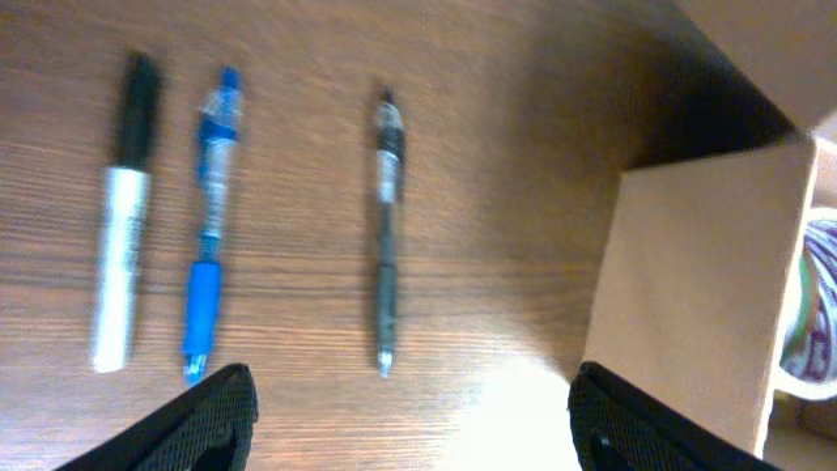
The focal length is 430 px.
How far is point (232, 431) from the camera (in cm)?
8.4
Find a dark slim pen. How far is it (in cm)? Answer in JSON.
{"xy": [390, 126], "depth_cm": 20.9}
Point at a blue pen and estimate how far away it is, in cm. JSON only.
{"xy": [222, 110], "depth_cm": 18.9}
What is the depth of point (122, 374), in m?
0.186
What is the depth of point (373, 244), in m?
0.215
